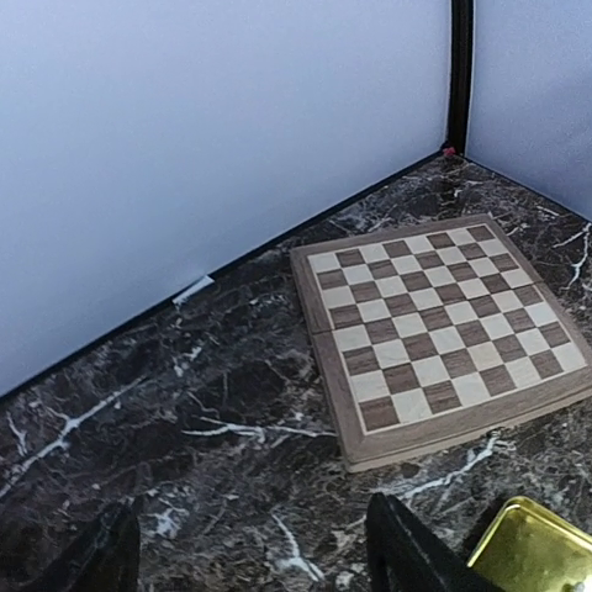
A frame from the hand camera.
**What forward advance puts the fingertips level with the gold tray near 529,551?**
About 8.1 centimetres.

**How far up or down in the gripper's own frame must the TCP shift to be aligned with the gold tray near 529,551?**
Down 20.4 centimetres.

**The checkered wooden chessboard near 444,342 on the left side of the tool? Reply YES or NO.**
NO.

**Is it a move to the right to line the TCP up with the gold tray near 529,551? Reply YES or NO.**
YES.

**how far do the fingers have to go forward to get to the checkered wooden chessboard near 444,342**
About 27.5 centimetres.

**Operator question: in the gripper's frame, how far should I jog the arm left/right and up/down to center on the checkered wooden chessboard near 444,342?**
Right 19.5 centimetres / down 11.1 centimetres.

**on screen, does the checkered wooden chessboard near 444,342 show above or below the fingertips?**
Above.

